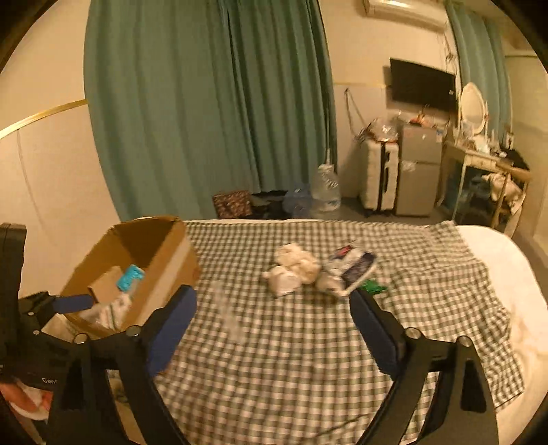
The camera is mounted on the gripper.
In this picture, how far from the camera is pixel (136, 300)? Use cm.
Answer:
23 cm
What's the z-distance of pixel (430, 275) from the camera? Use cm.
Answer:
34 cm
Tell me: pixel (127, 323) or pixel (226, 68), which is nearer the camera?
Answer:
pixel (127, 323)
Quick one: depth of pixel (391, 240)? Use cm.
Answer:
46 cm
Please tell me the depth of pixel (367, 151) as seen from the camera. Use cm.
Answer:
143 cm
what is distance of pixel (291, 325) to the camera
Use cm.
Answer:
33 cm
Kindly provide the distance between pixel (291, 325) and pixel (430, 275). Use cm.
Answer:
30 cm
